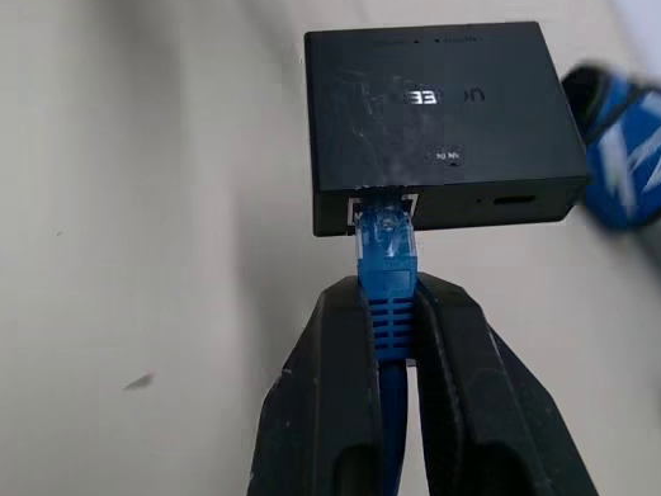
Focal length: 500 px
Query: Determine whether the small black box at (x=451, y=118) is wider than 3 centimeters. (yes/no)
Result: yes
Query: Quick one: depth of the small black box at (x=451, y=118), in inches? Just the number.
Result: 3.9
